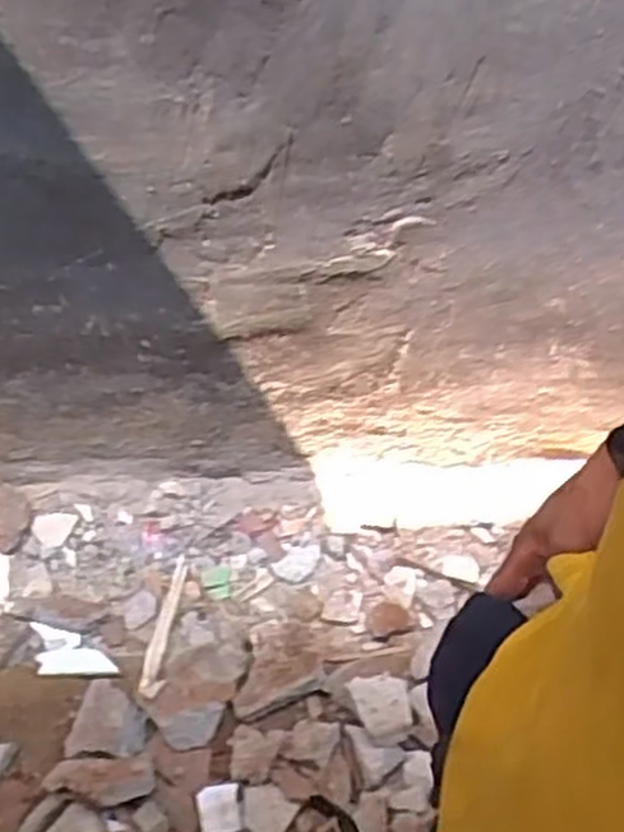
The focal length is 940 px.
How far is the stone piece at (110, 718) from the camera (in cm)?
138.3
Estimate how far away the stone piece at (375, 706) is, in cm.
137.5
